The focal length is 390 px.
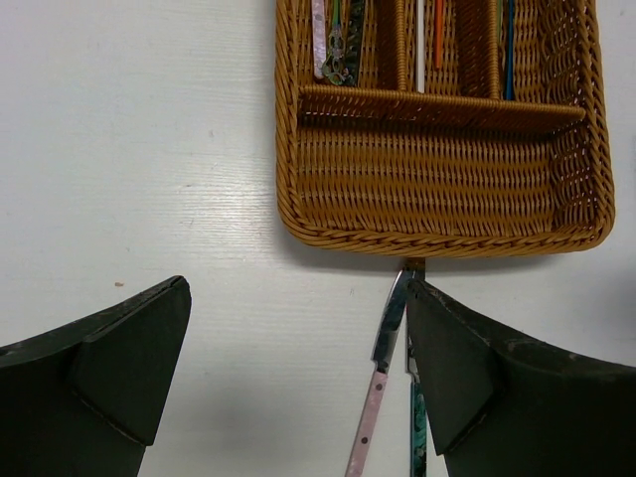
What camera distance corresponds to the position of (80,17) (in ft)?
1.131

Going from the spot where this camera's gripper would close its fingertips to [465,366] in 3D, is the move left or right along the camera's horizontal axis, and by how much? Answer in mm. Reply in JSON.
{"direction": "right", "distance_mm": 42}

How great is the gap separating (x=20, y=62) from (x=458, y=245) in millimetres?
402

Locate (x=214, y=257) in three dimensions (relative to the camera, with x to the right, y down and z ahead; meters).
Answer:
(-0.083, 0.014, 0.338)

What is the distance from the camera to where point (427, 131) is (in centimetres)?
37.5

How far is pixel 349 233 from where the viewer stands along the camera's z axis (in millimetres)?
296

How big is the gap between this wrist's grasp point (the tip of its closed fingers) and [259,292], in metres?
0.197

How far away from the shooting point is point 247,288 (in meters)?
0.340

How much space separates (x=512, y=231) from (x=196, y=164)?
11.97 inches

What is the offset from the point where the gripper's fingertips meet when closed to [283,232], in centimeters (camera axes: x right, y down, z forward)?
(-1.9, -2.6, 20.1)

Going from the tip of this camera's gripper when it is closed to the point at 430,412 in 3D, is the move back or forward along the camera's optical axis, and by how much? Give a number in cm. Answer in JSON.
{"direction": "back", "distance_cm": 3.2}

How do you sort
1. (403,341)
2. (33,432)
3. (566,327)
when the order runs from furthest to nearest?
1. (566,327)
2. (403,341)
3. (33,432)

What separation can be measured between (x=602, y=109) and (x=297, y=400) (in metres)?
0.375

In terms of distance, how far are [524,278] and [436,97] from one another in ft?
0.647

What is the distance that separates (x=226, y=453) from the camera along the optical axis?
321mm

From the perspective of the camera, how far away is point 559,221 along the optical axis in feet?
1.232

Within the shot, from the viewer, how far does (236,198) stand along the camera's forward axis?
1.139 ft

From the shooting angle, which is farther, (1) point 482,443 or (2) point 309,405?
(2) point 309,405

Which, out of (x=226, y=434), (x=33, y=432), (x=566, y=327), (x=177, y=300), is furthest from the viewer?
(x=566, y=327)

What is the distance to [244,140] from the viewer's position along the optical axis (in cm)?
35.4

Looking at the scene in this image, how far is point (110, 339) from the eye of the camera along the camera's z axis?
0.092m

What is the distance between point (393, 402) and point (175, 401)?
0.614ft

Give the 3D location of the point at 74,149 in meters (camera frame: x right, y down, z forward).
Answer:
(-0.203, -0.079, 0.331)

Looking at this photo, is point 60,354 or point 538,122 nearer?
point 60,354

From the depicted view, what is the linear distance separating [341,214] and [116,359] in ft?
0.889

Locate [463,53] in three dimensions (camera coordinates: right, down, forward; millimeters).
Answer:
(151, -187, 381)

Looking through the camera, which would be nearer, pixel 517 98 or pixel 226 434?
pixel 226 434
